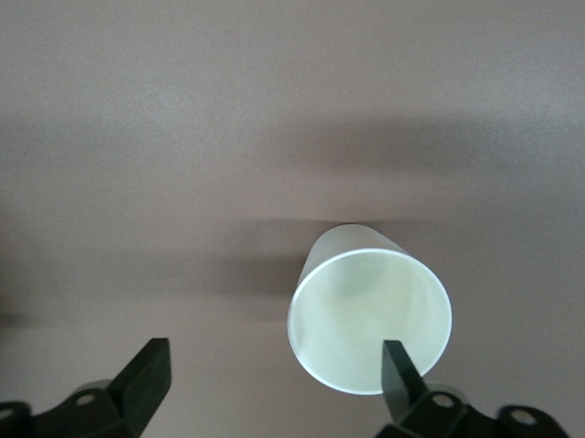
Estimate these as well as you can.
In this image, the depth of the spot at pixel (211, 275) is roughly 10.1 in.
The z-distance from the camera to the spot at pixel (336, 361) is 7.4 in.
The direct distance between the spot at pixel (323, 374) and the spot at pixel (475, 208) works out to 5.8 in.
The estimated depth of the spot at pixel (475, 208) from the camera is 9.4 in.
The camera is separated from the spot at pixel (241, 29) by 8.5 in.
